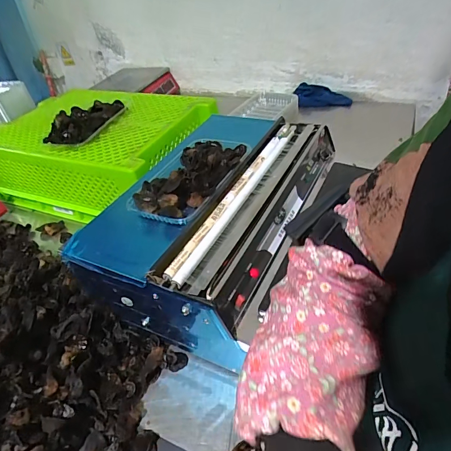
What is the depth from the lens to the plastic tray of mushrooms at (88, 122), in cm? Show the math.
Edge pixels: (43, 142), (124, 104)
True size across the line of sight ~ 21.3 cm
Apparent size = sqrt((124 - 43)**2 + (142 - 104)**2) = 89 px
Focal length ~ 350 px
Depth = focal length * true size / apparent size = 350 * 21.3 / 89 = 83.8 cm
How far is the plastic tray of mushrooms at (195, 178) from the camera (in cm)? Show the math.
Edge pixels: (131, 208), (246, 146)
True size across the line of sight ~ 22.9 cm
Apparent size = sqrt((246 - 131)**2 + (208 - 146)**2) = 131 px
Depth = focal length * true size / apparent size = 350 * 22.9 / 131 = 61.2 cm
